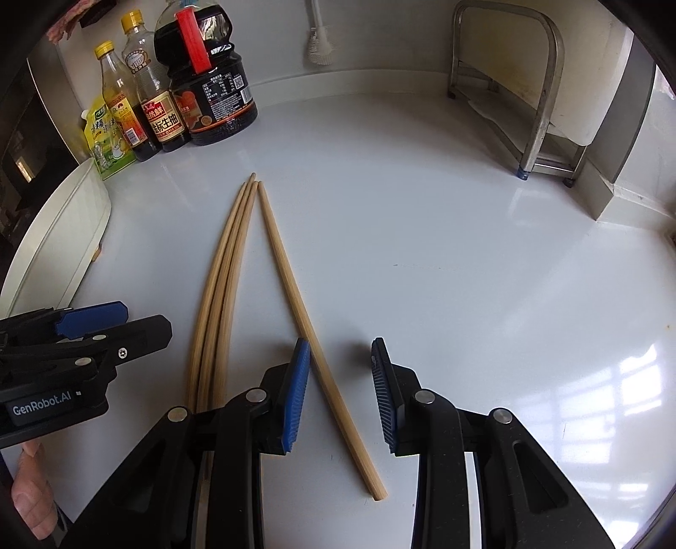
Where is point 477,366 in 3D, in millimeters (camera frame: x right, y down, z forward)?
(72, 41, 117)

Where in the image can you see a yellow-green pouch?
(105, 143)

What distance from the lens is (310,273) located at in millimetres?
155

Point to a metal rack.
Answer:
[545,107]

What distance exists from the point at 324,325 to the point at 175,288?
0.117 metres

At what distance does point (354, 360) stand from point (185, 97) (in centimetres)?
33.8

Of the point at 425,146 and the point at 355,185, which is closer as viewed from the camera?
the point at 355,185

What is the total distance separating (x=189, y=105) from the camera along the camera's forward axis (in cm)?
21.9

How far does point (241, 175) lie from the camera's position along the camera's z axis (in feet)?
0.724

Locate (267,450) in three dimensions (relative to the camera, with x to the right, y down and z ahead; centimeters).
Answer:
(-2.2, 5.0, 6.7)

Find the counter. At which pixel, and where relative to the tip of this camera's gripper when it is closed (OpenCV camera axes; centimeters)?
[422,253], offset (5.0, -5.8, 2.5)

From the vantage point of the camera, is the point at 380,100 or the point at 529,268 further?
the point at 380,100

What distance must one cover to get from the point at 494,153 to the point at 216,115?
12.73 inches

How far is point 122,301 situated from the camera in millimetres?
164

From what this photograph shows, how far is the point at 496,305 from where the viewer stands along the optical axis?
0.433 ft

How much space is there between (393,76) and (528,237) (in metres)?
0.301

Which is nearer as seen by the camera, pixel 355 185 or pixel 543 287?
pixel 543 287

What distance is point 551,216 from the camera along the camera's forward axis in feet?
0.528

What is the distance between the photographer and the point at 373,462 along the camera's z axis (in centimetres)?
10.1

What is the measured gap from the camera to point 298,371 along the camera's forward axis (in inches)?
3.80

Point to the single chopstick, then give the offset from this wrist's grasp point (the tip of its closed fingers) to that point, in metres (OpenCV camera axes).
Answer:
[295, 295], offset (-0.026, -0.032, 0.018)

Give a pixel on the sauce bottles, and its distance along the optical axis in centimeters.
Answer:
[168,97], 22.5 centimeters
